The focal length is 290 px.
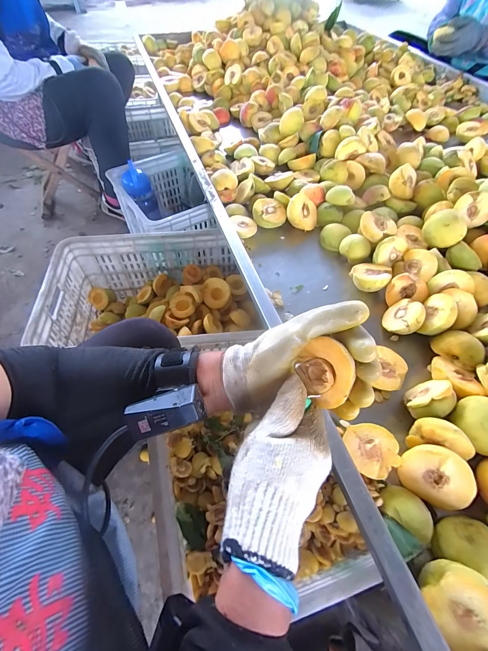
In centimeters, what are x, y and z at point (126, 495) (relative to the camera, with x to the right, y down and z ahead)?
(-27.4, 39.5, 68.5)

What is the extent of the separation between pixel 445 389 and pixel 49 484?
0.412 meters

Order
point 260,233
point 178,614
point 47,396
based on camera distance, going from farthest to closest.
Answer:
point 260,233
point 47,396
point 178,614

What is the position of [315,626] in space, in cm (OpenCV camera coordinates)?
(13.1, 54.8, 54.5)

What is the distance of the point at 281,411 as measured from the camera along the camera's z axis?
0.789ft

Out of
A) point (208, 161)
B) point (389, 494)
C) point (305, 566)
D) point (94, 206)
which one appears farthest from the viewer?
point (94, 206)

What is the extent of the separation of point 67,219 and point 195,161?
908 millimetres

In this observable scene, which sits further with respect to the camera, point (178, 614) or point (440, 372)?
point (440, 372)

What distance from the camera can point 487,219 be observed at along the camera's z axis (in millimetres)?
550

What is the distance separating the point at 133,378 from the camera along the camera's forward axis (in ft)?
0.948

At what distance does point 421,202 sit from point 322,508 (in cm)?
64.2

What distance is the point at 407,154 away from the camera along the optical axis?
0.693 metres

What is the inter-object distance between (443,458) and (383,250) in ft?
1.118

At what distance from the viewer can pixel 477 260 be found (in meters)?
0.508

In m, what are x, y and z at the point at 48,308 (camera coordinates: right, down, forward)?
(-0.446, -0.039, 0.664)

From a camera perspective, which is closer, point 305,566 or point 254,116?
point 305,566

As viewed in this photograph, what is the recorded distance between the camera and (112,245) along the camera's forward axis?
0.793 metres

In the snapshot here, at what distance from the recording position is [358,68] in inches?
43.33

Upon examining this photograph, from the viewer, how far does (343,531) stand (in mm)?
505

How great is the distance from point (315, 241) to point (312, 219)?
0.045 metres

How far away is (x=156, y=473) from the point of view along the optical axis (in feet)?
1.517

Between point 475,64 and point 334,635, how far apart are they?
81.19 inches

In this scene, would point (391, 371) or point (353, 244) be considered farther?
point (353, 244)
